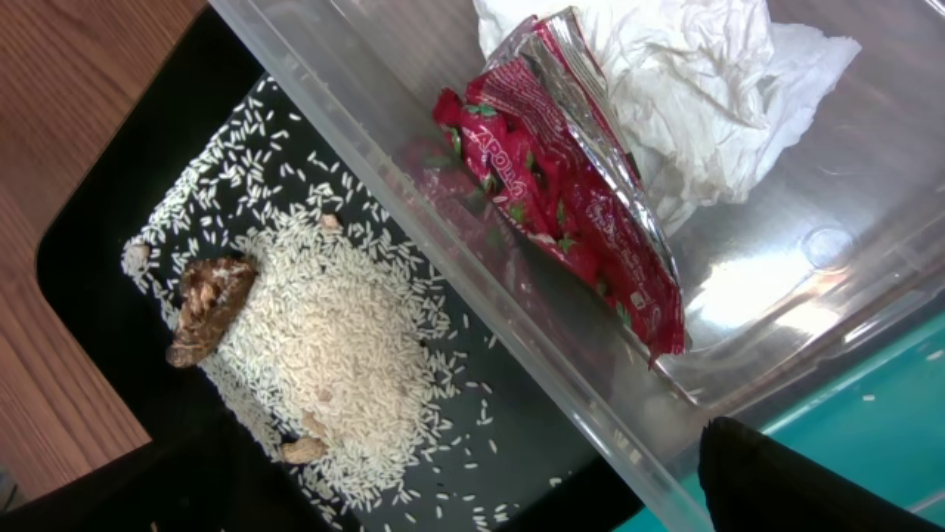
(1) What translation of the gripper, in its own frame, lands the fingertips on the white napkin near (x=724, y=76)? Measure in cm. Reply in plain English.
Solution: Should be 8.6cm right, 5.9cm up and 10.5cm forward.
(2) which direction should the robot hand go, and how much, to face the black tray near (x=211, y=71) straight on
Measure in cm. Reply in plain English.
Solution: Jog 12.4cm left and 5.6cm up.
(3) How far forward must the end effector still travel before its fingertips come level with the black tray near (x=211, y=71)? Measure in cm. Reply in plain English.
Solution: Looks like 17.3cm.
